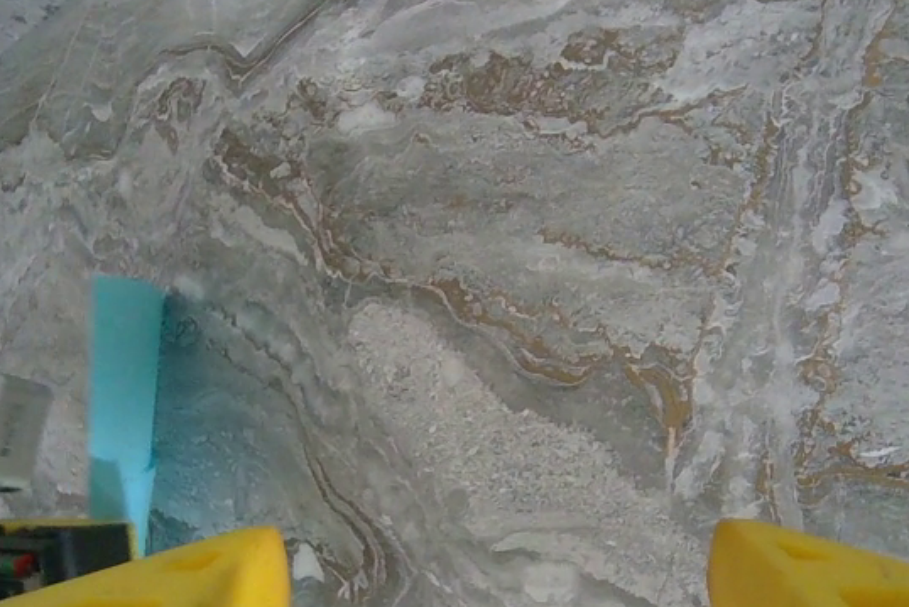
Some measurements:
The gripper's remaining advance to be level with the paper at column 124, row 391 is 0.259 metres.
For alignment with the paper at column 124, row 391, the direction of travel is left.
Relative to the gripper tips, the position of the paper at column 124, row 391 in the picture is higher.
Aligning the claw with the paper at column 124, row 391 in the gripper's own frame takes 0.217 metres to the left and 0.138 metres down.
